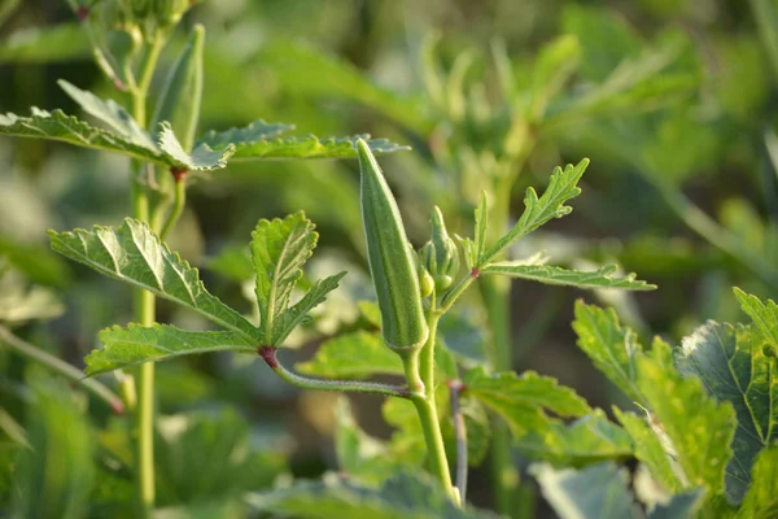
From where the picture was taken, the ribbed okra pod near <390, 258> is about 24 in away.
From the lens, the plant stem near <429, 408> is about 24 in away.
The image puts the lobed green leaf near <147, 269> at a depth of 25 in.
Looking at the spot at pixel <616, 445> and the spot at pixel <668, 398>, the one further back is the spot at pixel <616, 445>.
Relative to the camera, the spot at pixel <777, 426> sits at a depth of 26 in.
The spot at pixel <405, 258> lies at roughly 24 in from the camera.
